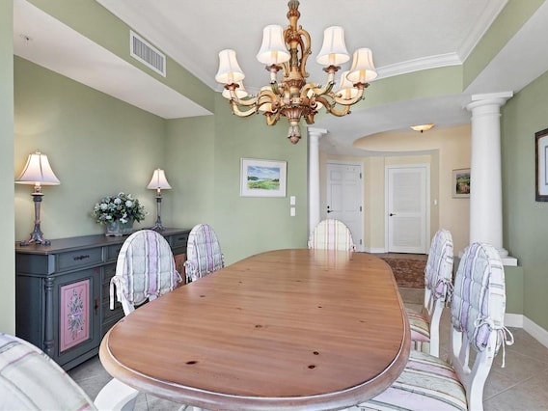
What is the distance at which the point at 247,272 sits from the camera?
1.98 meters

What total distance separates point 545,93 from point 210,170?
3.17m

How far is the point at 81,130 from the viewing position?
111 inches

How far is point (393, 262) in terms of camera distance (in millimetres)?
5898

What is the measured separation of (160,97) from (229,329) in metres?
2.78

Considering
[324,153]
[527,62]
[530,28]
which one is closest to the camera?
[530,28]

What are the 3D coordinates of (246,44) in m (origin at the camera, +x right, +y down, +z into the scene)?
(-0.24, -1.41, 2.87)

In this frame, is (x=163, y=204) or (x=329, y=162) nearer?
(x=163, y=204)

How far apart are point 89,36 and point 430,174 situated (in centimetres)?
640

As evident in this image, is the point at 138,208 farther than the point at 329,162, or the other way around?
the point at 329,162

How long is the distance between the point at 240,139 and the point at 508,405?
3338 mm

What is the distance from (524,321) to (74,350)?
3792mm

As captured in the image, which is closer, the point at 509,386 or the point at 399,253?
the point at 509,386

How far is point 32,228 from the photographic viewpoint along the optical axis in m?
2.42

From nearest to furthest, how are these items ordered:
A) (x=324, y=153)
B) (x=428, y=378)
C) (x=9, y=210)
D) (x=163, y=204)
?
(x=428, y=378)
(x=9, y=210)
(x=163, y=204)
(x=324, y=153)

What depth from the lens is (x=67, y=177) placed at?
2.68 meters

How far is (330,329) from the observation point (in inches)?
42.9

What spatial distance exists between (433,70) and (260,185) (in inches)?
86.3

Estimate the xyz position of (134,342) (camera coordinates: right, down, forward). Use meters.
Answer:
(-0.42, 0.41, 0.97)

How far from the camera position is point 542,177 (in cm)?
279

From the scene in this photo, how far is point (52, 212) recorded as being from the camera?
2566 mm

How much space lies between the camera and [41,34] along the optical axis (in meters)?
2.00

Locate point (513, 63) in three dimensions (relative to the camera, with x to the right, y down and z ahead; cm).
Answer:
(181, -108, 256)
